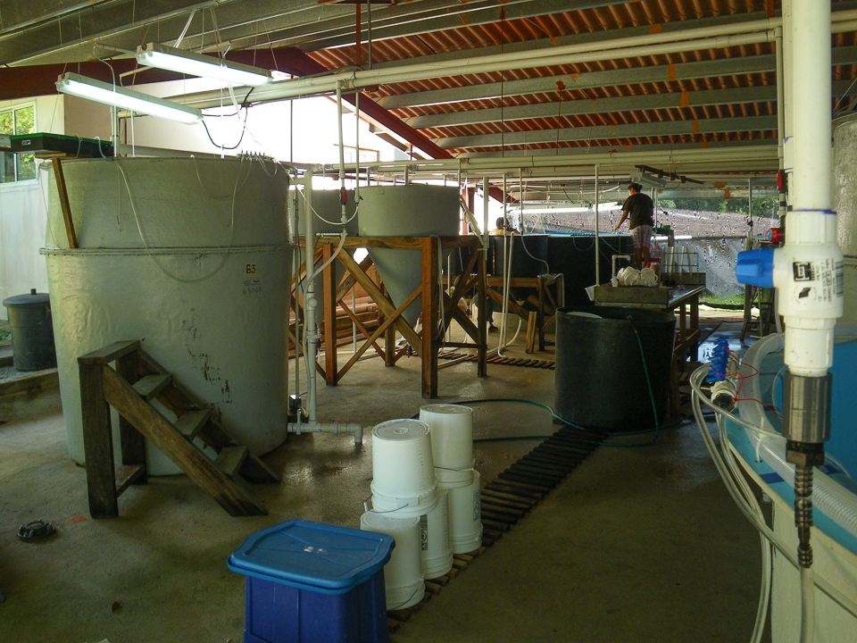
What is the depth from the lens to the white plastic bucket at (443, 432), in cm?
318.6
